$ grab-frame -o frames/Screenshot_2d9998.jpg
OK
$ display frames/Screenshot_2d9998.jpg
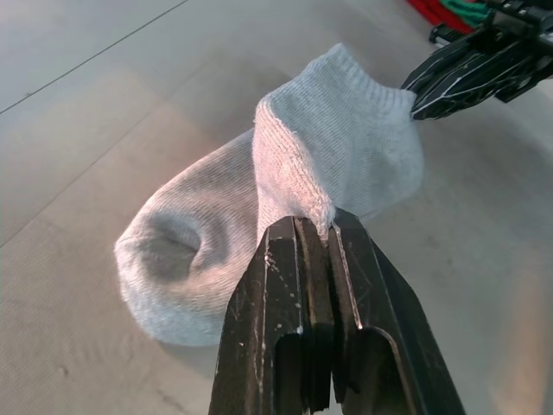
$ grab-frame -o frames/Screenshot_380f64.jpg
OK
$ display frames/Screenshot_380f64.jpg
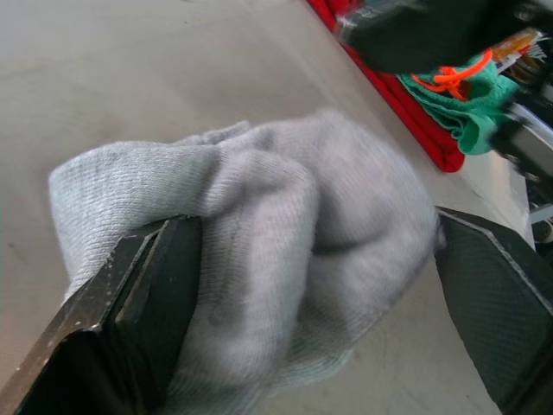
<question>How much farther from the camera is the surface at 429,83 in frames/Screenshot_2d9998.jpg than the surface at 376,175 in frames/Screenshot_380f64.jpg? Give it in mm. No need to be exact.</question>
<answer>106</answer>
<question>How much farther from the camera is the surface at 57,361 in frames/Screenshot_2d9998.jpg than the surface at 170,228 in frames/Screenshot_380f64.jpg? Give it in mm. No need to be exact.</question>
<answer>27</answer>
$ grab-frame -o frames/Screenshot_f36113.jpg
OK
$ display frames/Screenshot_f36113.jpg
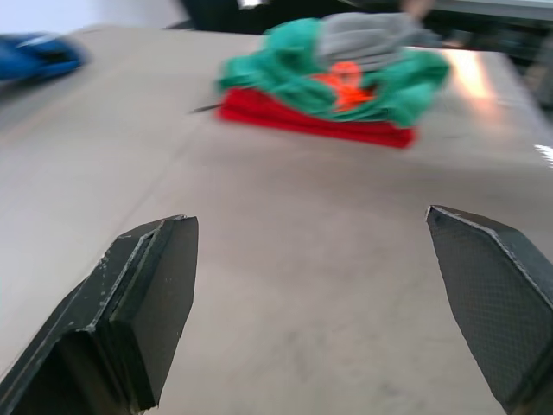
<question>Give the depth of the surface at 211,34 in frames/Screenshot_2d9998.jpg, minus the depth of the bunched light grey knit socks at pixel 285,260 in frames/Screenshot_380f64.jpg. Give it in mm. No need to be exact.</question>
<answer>115</answer>
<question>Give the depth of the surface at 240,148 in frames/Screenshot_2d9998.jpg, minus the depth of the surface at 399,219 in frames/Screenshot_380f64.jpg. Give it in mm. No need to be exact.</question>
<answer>66</answer>
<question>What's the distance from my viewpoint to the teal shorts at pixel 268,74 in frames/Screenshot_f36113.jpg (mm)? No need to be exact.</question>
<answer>409</answer>
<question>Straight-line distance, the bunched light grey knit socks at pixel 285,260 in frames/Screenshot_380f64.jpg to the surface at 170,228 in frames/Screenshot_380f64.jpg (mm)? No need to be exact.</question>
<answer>28</answer>
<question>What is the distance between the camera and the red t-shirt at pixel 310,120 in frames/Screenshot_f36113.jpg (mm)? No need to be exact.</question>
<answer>378</answer>
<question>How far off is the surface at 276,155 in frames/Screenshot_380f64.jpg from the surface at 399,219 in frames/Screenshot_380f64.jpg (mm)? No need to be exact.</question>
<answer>39</answer>
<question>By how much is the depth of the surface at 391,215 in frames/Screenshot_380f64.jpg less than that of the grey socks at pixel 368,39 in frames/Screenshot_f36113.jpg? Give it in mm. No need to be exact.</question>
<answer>292</answer>
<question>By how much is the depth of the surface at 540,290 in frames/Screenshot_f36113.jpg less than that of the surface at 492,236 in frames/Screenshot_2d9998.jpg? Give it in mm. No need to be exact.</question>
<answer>176</answer>
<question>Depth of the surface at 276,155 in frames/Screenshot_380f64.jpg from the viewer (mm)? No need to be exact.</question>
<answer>101</answer>
